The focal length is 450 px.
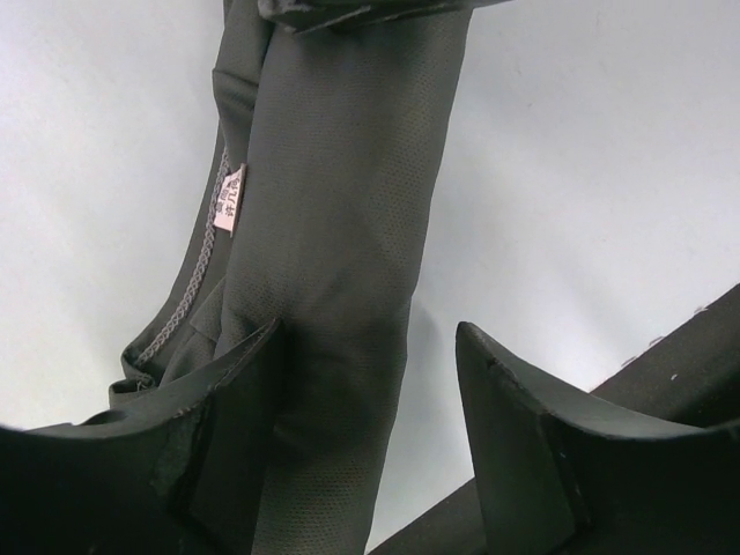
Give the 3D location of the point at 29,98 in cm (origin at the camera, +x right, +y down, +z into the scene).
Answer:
(-14.5, -7.7, 18.8)

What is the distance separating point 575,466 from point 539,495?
0.018m

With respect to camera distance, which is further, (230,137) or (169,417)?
(230,137)

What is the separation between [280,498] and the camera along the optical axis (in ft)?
0.469

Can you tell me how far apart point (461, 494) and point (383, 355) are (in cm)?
7.4

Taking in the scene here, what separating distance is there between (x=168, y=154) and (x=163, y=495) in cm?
15.4

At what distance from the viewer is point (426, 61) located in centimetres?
13.6

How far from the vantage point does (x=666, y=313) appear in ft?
0.559

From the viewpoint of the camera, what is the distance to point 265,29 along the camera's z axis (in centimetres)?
15.9

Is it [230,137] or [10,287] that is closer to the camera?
[230,137]

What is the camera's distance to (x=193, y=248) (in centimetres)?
18.2

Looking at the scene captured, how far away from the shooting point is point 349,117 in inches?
5.54

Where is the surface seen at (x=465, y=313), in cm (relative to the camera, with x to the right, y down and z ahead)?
(3.5, 1.3, 17.6)

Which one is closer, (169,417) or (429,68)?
(169,417)

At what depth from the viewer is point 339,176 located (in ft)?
0.466

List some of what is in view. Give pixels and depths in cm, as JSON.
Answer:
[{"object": "dark charcoal t-shirt", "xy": [348, 231], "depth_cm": 14.2}]

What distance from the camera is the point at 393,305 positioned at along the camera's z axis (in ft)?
0.474

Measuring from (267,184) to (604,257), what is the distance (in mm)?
128
